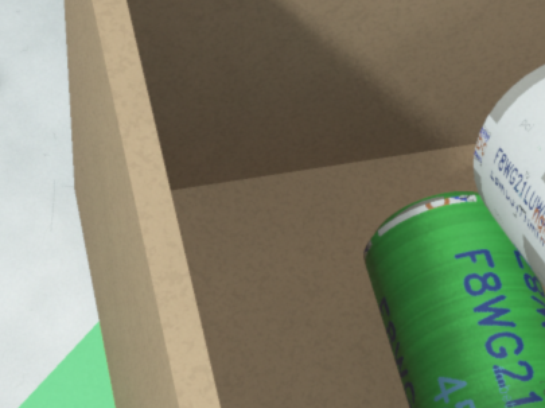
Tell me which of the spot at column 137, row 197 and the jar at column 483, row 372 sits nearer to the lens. The spot at column 137, row 197.
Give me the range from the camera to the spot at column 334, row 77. Approx. 22.3 inches.
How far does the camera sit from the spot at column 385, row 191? Approx. 24.6 inches.
